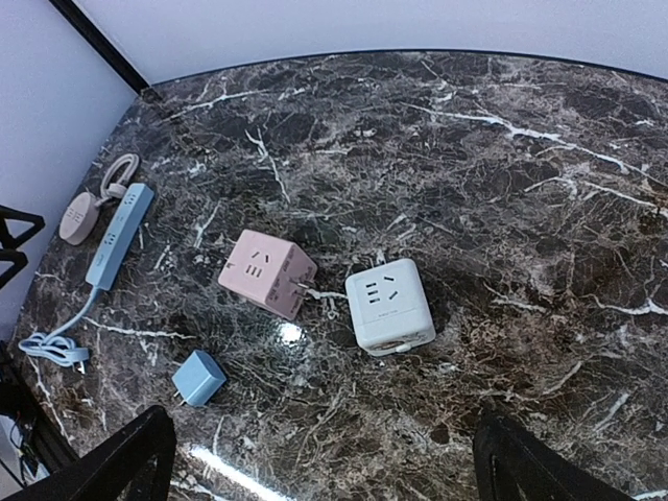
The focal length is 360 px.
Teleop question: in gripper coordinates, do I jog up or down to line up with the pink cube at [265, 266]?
In the gripper's frame, the vertical direction toward the pink cube at [265, 266] is down.
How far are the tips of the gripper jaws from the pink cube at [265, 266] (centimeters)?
The fingertips are 22.1 centimeters from the pink cube at [265, 266].
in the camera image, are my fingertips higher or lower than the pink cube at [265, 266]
The fingertips are lower in the camera image.
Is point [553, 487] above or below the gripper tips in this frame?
In the frame, point [553, 487] is below the gripper tips.
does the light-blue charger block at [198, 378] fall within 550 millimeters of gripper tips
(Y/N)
Y.
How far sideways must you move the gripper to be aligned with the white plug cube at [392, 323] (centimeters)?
From here, 4.8 centimeters to the right.
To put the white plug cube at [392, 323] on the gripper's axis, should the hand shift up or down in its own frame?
In the end effector's frame, the vertical direction toward the white plug cube at [392, 323] is down.
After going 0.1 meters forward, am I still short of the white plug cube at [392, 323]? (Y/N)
Y.
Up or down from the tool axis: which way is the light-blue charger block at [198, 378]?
For pointing at the light-blue charger block at [198, 378], the required vertical shift in the gripper's frame is down.
